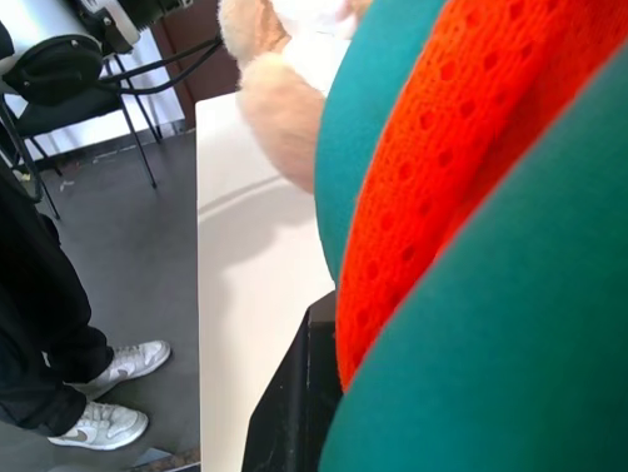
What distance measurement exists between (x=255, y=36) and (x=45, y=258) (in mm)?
940

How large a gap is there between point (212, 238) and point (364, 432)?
382 millimetres

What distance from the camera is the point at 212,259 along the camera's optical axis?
0.40 meters

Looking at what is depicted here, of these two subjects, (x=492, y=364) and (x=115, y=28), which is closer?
(x=492, y=364)

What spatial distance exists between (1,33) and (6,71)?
0.02m

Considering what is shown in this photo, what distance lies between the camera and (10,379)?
0.85 meters

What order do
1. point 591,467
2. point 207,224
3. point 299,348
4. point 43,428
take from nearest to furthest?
point 591,467 < point 299,348 < point 207,224 < point 43,428

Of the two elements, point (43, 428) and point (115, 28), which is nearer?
point (115, 28)

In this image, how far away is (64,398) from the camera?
96.7 centimetres

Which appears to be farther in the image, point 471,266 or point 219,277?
point 219,277

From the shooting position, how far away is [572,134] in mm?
49

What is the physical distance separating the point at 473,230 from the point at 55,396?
1.08m

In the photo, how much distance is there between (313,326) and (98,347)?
44.49 inches

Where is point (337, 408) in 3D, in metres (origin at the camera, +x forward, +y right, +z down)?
(0.063, 0.003, 0.023)

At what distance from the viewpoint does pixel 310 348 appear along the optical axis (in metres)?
0.07

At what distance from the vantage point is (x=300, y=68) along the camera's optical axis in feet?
0.34

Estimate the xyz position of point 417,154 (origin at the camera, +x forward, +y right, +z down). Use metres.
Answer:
(0.059, 0.012, -0.010)

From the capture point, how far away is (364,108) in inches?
2.78

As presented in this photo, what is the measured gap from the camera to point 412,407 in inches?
2.07

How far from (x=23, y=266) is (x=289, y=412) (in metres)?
0.97

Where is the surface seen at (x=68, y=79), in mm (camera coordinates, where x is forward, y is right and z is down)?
(324, -158, -100)

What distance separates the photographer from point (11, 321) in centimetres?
83.6

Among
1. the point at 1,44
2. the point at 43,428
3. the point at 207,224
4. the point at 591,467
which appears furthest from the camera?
the point at 43,428
